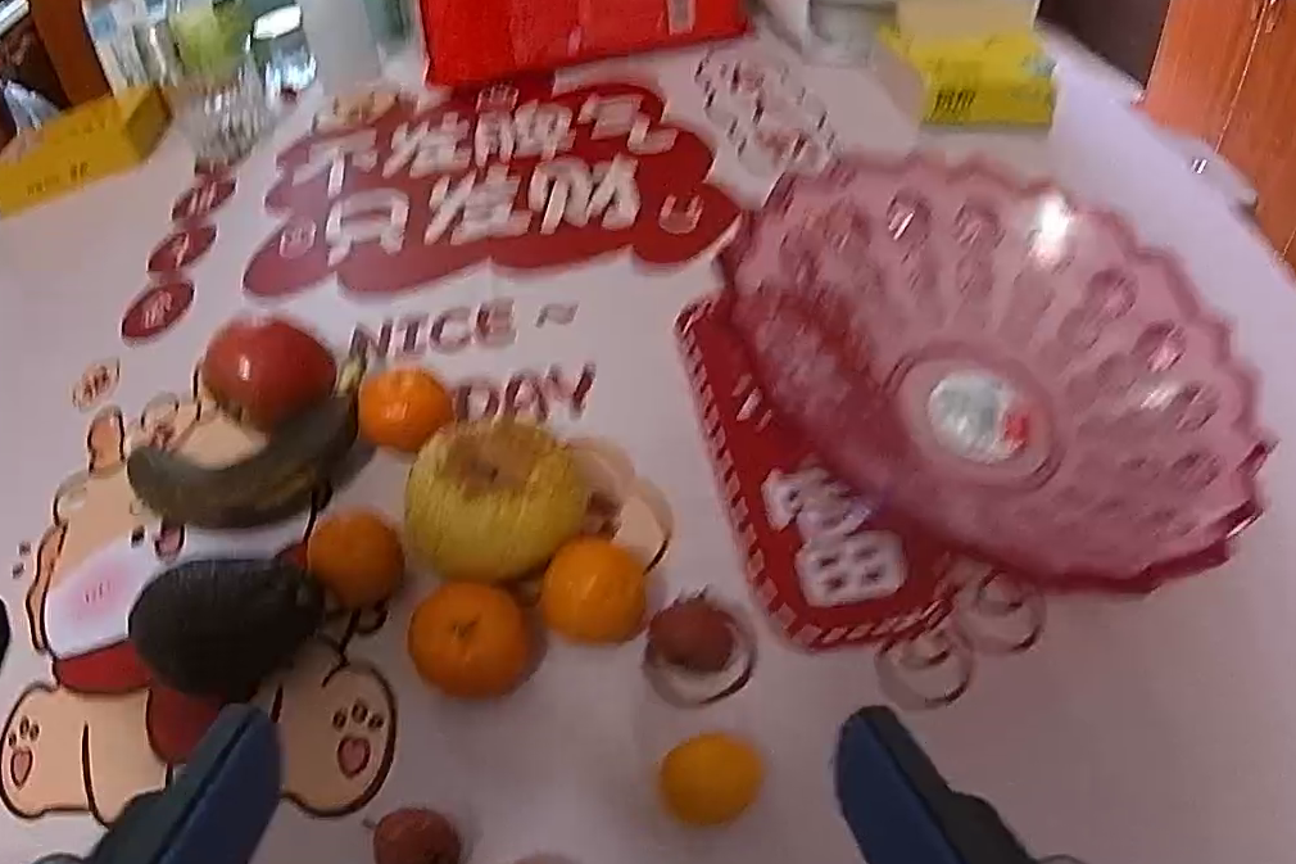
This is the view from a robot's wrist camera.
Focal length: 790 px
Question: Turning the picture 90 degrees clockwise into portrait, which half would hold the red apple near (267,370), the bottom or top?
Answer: top

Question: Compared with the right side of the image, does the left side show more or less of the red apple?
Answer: more

